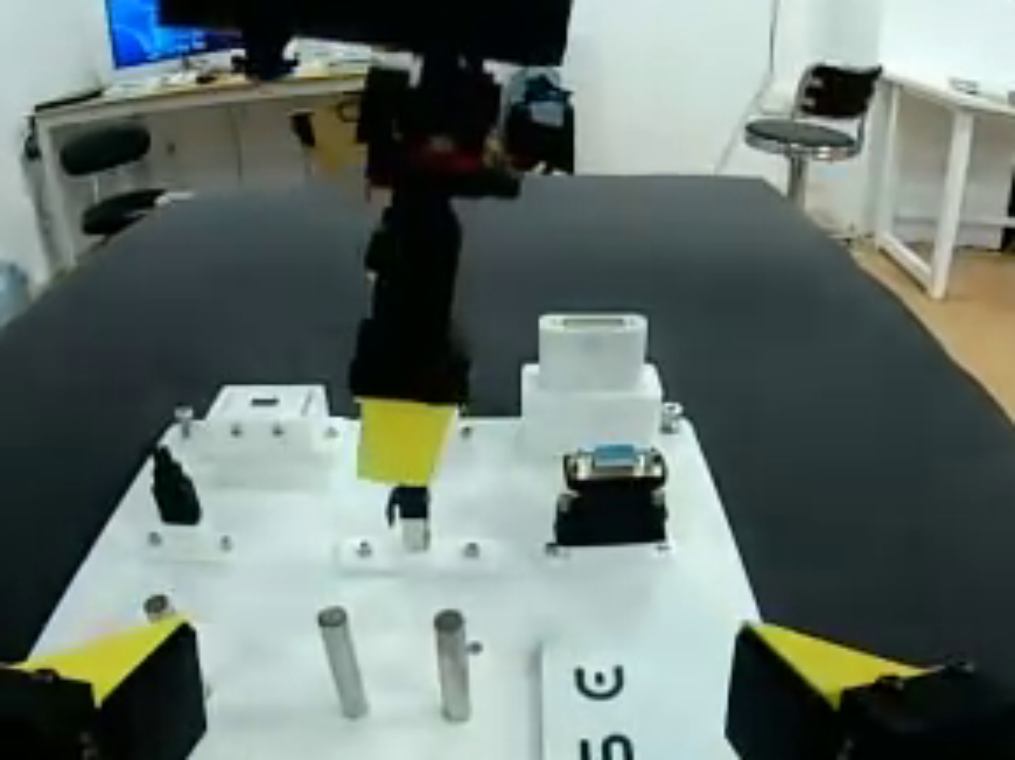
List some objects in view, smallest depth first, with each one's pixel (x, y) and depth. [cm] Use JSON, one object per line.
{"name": "metal peg", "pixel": [449, 625], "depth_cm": 17.6}
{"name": "metal peg", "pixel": [334, 621], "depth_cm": 17.8}
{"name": "white plastic block", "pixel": [575, 351], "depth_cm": 30.1}
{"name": "white plastic block", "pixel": [554, 422], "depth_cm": 31.2}
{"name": "black stool", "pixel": [827, 117], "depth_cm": 194.4}
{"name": "black stool", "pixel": [96, 152], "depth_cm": 200.6}
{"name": "white desk", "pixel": [316, 85], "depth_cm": 226.5}

